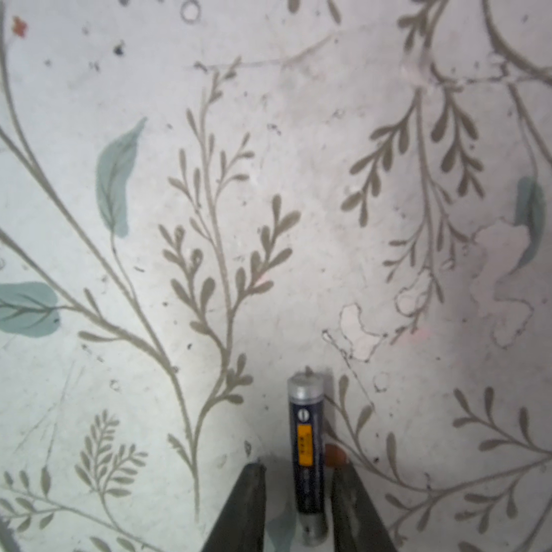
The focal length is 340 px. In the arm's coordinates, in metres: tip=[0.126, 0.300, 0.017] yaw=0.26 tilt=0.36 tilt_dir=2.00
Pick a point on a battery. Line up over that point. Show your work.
Battery: pixel (307, 384)
Going straight down, the gripper lands at: (294, 484)
Error right in the picture ≈ 0.003 m
Error up in the picture ≈ 0.028 m
Picture right, in the arm's axes = (cos(yaw), sin(yaw)) = (cos(0.26), sin(0.26)) = (0.966, 0.257)
Picture up, in the arm's axes = (-sin(yaw), cos(yaw)) = (-0.257, 0.966)
Move = error right × picture right + error up × picture up = 0.003 × (0.966, 0.257) + 0.028 × (-0.257, 0.966) = (-0.004, 0.028) m
Target = tip + move = (0.126, 0.300) + (-0.004, 0.028) = (0.122, 0.328) m
Distance to move = √((-0.004)² + 0.028²) = 0.028 m
Lined up already (within 0.02 m)? 0.028 ≥ 0.02, so no
